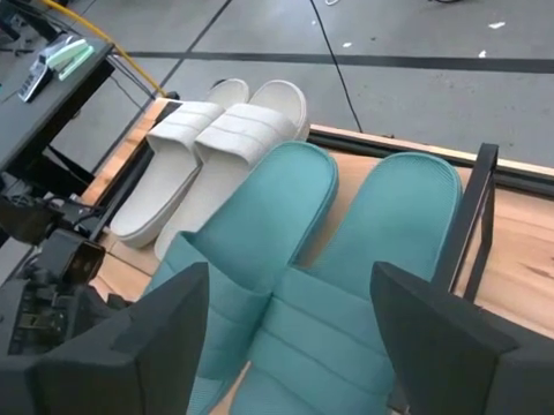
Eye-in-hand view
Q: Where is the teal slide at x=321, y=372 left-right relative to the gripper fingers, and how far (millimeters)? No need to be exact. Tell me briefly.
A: It's 28 millimeters to the right.
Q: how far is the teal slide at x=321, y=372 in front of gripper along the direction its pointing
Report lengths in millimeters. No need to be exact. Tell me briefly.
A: About 88 millimeters along the axis.
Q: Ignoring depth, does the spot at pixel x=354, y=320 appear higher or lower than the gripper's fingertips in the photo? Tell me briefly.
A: The spot at pixel x=354, y=320 is lower in the photo.
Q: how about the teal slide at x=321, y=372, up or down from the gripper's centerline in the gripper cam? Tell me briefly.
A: Direction: down.
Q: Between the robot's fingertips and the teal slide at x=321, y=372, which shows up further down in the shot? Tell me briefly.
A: In the shot, the teal slide at x=321, y=372 appears further down.
